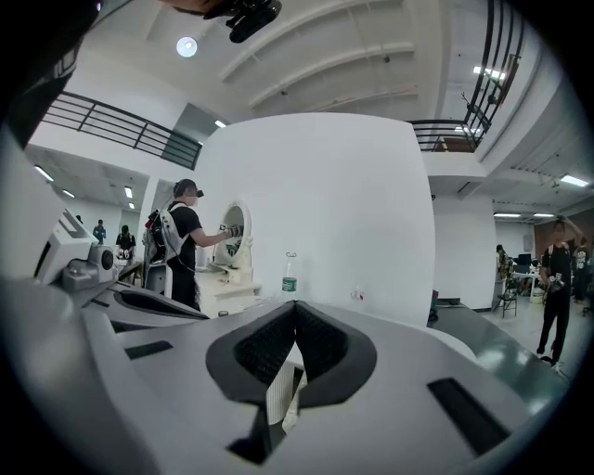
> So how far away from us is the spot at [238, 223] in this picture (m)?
1.509 m
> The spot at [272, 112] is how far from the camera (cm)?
411.5 cm
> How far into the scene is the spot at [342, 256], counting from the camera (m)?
0.864 m
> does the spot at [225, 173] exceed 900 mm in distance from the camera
Yes
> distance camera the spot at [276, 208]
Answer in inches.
47.4 in
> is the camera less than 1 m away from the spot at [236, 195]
No
